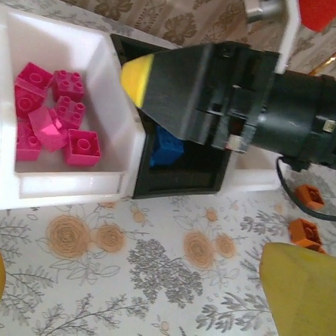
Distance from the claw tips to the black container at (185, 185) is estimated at 238 mm.
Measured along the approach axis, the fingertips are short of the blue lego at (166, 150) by 232 mm.
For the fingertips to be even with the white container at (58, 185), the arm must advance 141 mm.
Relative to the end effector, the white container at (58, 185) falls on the left.
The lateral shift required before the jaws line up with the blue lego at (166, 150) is 42 mm right.
